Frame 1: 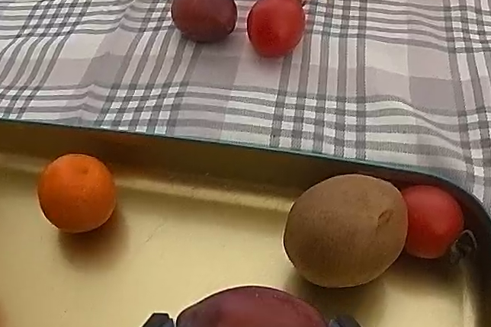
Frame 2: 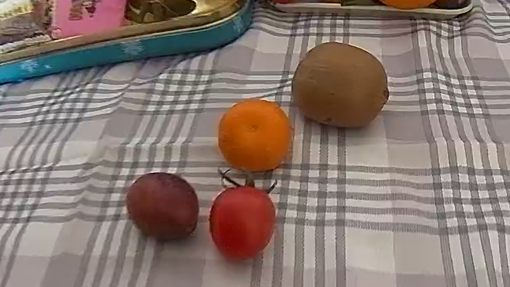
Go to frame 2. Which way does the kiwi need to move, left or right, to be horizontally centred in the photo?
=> left
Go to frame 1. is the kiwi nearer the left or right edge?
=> right
